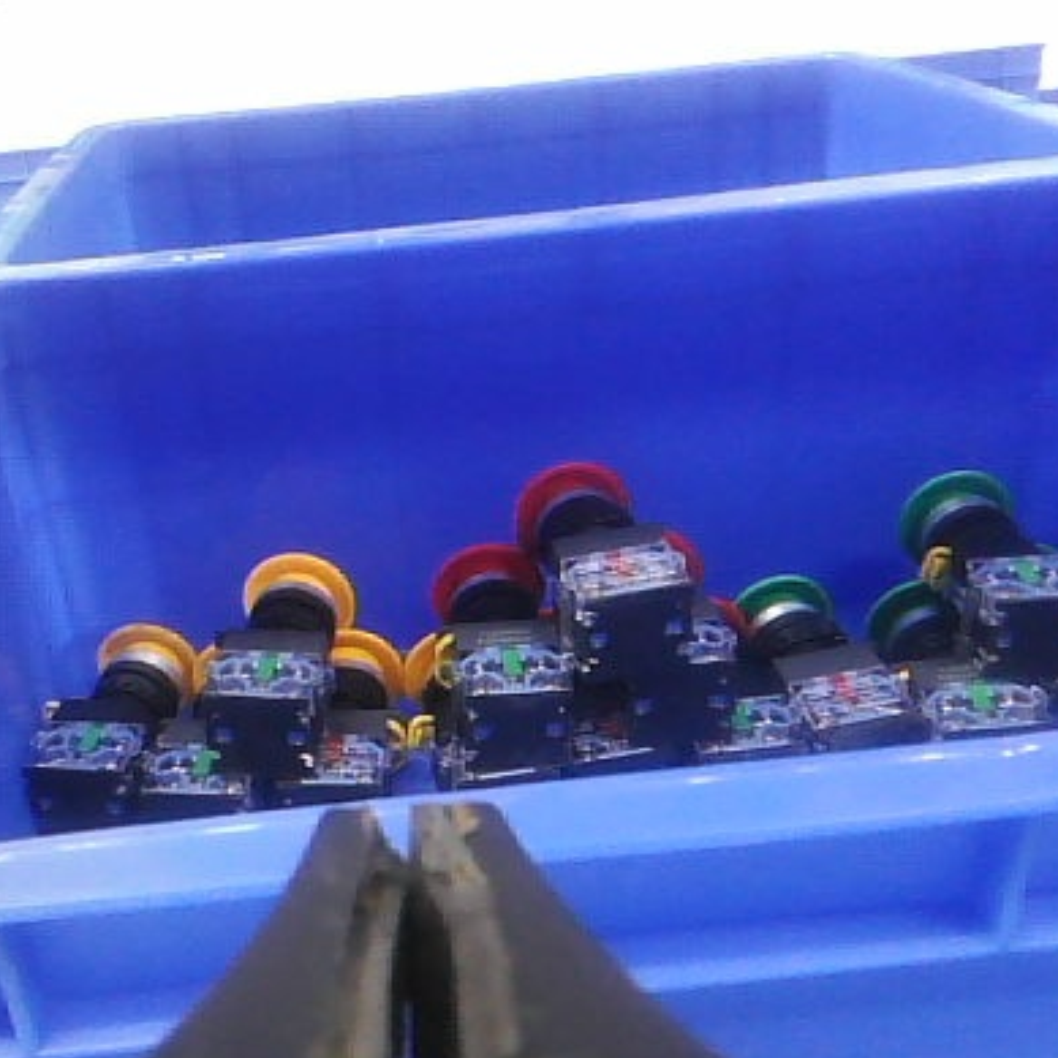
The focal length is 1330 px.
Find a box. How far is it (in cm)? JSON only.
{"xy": [281, 175], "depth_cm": 73.9}
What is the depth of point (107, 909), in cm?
16.4
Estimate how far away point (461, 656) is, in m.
0.406
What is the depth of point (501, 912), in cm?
10.1
